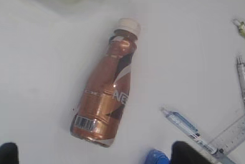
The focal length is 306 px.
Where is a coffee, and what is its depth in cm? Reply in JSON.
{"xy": [105, 96], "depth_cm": 36.5}
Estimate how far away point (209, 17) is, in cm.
45.2
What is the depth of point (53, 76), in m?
0.414
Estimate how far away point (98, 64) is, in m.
0.397
